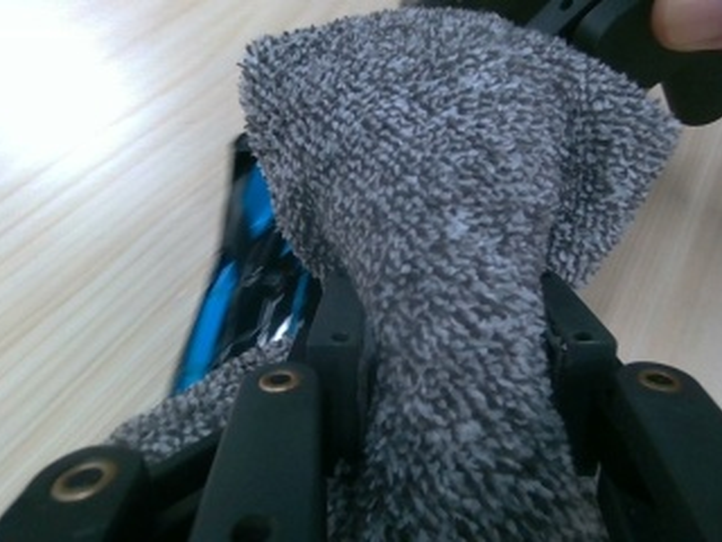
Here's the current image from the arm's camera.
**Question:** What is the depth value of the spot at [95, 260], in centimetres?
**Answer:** about 18.4 cm

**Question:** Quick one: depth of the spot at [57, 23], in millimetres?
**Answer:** about 248 mm

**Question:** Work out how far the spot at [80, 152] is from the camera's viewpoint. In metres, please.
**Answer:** about 0.208 m

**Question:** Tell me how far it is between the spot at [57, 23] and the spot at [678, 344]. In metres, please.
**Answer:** about 0.313 m

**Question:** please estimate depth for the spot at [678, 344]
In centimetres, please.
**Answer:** about 17.4 cm

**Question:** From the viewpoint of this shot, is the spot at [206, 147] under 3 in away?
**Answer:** no

